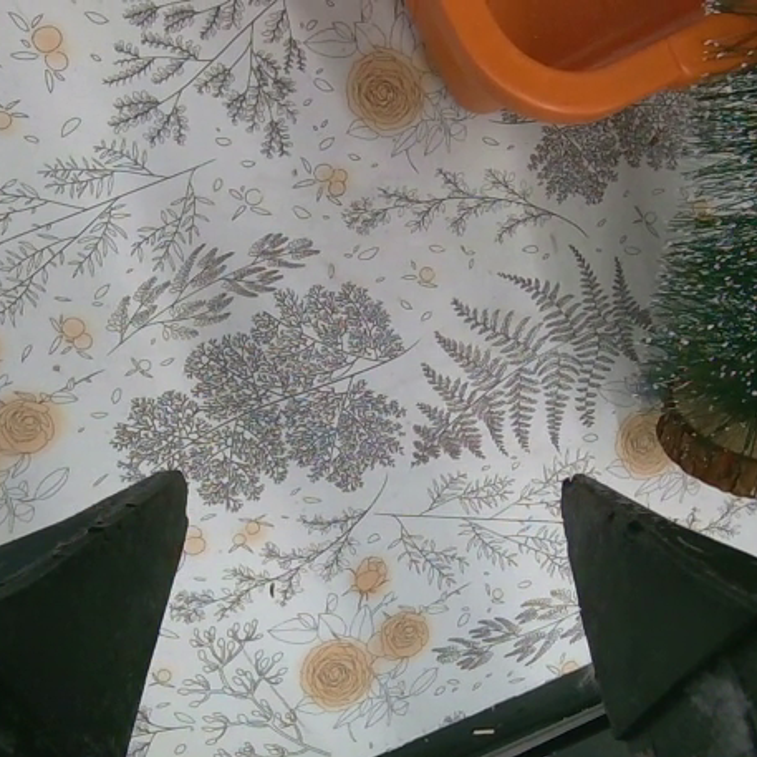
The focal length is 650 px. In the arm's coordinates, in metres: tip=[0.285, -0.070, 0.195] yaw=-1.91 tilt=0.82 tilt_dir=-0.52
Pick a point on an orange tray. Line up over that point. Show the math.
Orange tray: pixel (550, 73)
Going straight down, the gripper lands at: (305, 419)
Gap right in the picture: about 0.076 m
Gap up in the picture: about 0.132 m
Picture right, in the arm's axes = (cos(yaw), sin(yaw)) = (cos(-1.91), sin(-1.91)) = (-0.333, -0.943)
Picture up, in the arm's axes = (-sin(yaw), cos(yaw)) = (0.943, -0.333)
Move = gap right * picture right + gap up * picture up = 0.076 * (-0.333, -0.943) + 0.132 * (0.943, -0.333) = (0.099, -0.116) m
Target = tip + move = (0.285, -0.070) + (0.099, -0.116) = (0.384, -0.186) m
Length of the move = sqrt(0.099^2 + (-0.116)^2) = 0.153 m
Lined up before moving (within 0.02 m)? 0.153 >= 0.02, so no
